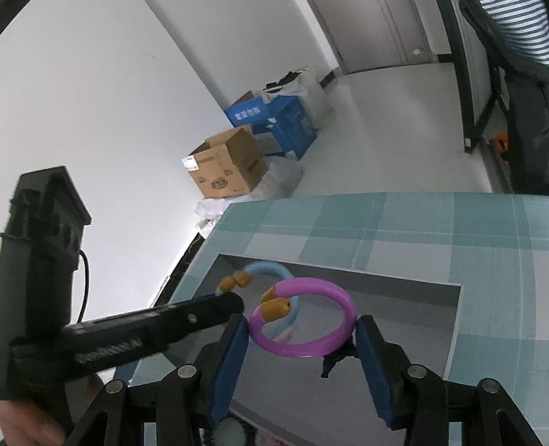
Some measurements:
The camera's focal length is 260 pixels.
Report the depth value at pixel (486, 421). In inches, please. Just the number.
1.4
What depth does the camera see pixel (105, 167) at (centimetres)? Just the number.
81.8
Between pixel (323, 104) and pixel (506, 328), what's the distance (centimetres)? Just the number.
150.2
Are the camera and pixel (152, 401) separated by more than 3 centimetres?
Yes
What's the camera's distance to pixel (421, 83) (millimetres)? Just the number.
1334
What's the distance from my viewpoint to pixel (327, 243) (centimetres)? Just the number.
24.7
